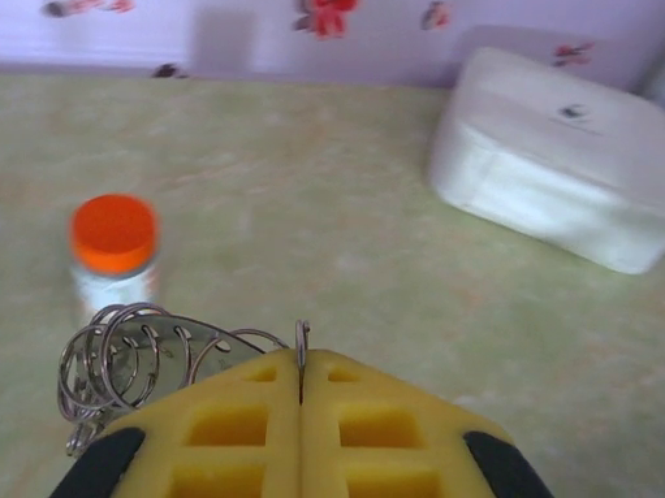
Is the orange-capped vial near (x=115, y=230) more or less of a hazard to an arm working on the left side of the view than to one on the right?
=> more
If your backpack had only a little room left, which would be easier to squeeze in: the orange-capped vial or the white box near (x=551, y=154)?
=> the orange-capped vial
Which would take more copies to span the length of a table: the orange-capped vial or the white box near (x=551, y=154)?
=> the orange-capped vial
